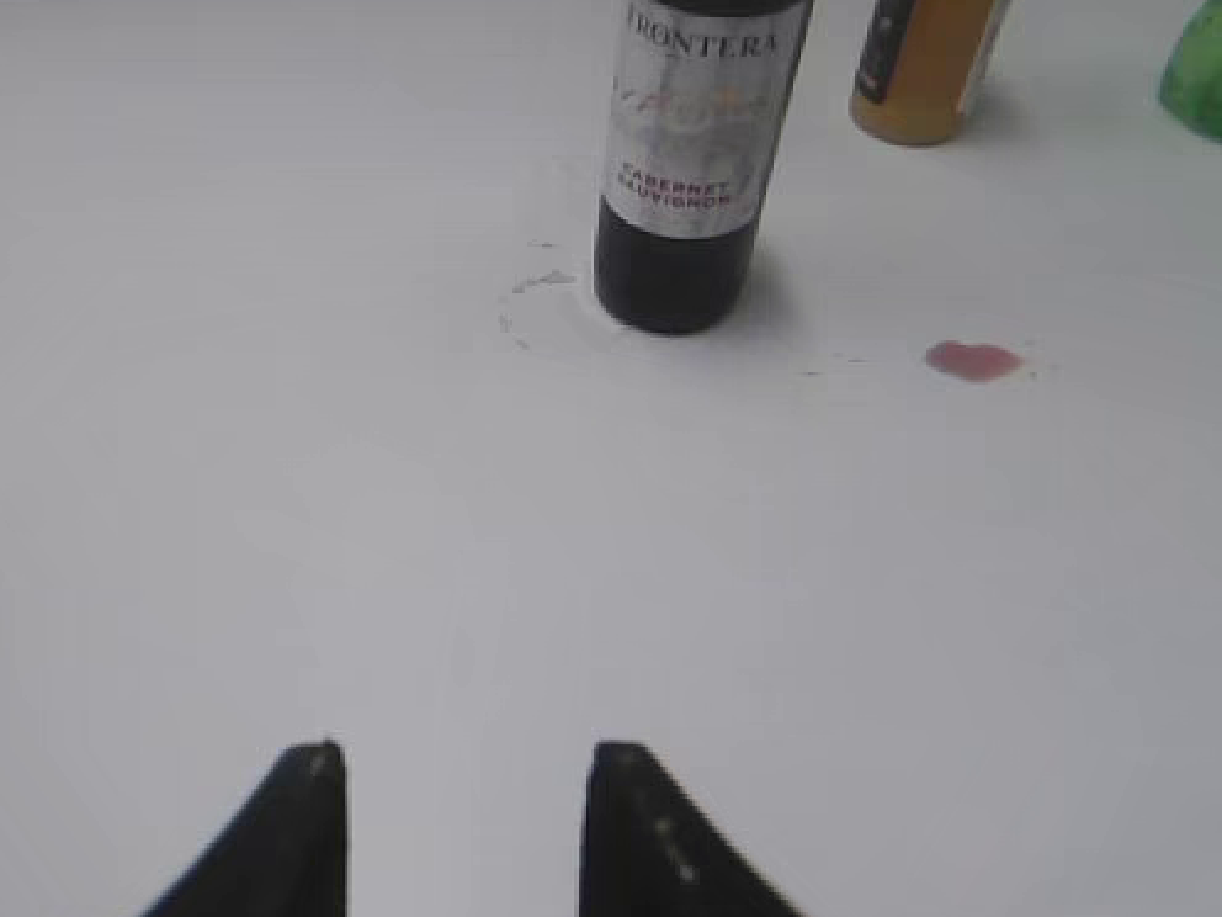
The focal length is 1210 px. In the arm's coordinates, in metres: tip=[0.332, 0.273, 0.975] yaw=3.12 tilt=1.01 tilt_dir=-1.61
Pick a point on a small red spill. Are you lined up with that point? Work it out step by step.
Small red spill: at (971, 363)
Where the gripper would land if it went straight down: below the image
Gap right in the image ~ 0.195 m
Gap up in the image ~ 0.269 m
Image right, in the arm's axes = (cos(yaw), sin(yaw)) = (cos(3.12), sin(3.12)) = (-1.000, 0.022)
Image up, in the arm's axes = (-sin(yaw), cos(yaw)) = (-0.022, -1.000)
Move = gap right * image right + gap up * image up = 0.195 * (-1.000, 0.022) + 0.269 * (-0.022, -1.000) = (-0.201, -0.265) m
New position = tip + move = (0.332, 0.273) + (-0.201, -0.265) = (0.131, 0.008) m
Distance to move = sqrt((-0.201)**2 + (-0.265)**2) = 0.333 m
Lined up (within 0.02 m)? 0.333 >= 0.02, so no
